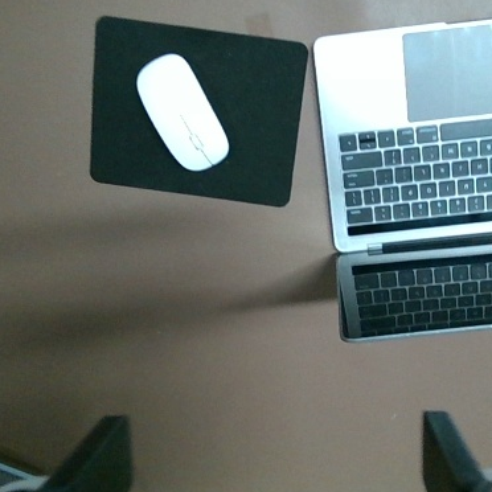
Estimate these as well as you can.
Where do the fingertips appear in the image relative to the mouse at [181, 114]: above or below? below
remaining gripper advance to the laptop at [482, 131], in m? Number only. 0.348
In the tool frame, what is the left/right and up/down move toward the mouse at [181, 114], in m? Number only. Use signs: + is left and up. [0.113, 0.146]
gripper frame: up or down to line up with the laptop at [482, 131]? up
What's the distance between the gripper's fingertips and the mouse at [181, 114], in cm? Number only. 38.2
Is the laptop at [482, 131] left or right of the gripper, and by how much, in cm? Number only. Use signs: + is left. -17.7
